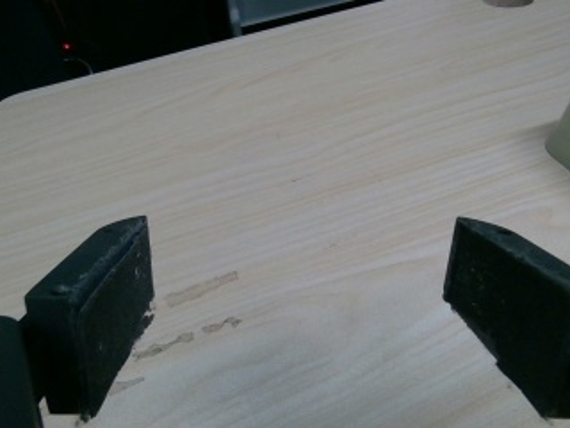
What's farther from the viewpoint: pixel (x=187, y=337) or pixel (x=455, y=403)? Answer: Pixel (x=187, y=337), it's more distant.
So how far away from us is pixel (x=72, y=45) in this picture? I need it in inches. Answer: Roughly 43.6in from the viewpoint.
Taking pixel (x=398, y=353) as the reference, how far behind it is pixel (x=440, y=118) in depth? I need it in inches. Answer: Roughly 4.7in.
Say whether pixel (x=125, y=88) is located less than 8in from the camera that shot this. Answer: No.
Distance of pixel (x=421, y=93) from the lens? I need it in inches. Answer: Somewhere near 12.6in.
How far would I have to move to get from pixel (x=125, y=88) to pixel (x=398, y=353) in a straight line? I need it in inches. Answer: About 13.4in.
